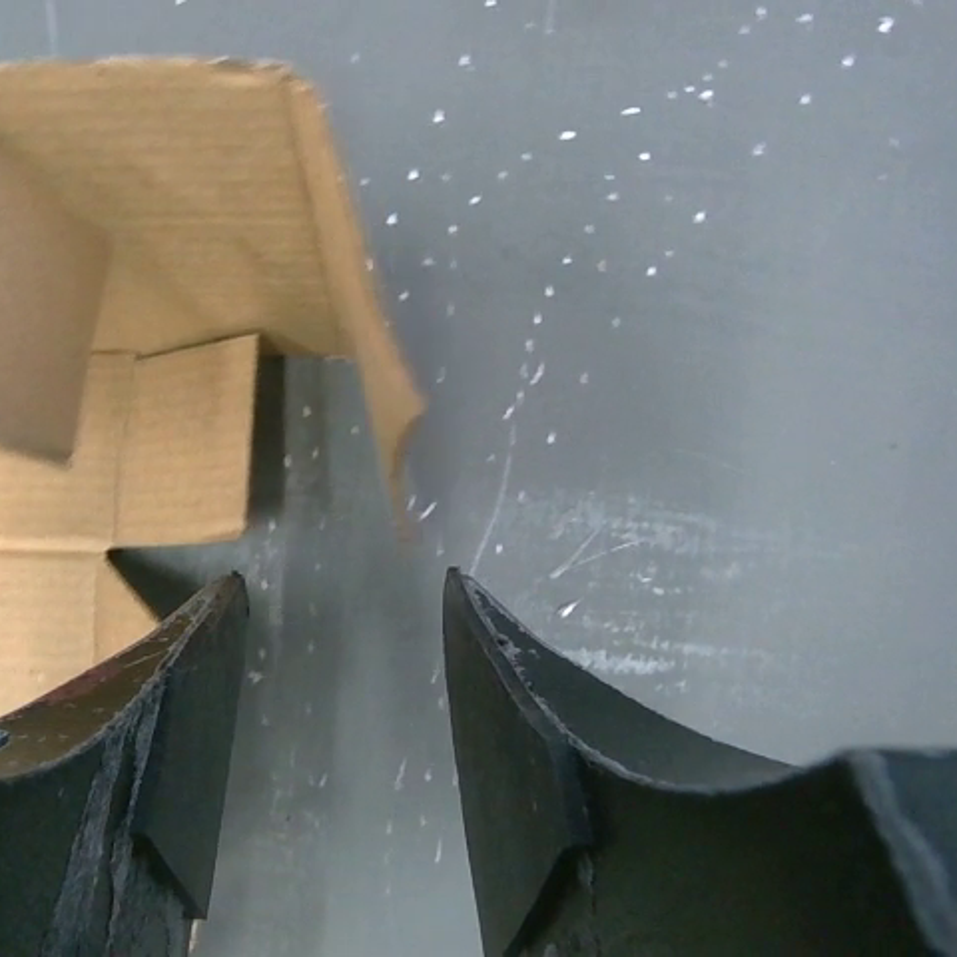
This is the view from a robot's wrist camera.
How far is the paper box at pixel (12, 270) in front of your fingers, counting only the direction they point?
1.8 cm
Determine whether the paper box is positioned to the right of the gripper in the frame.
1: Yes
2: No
2
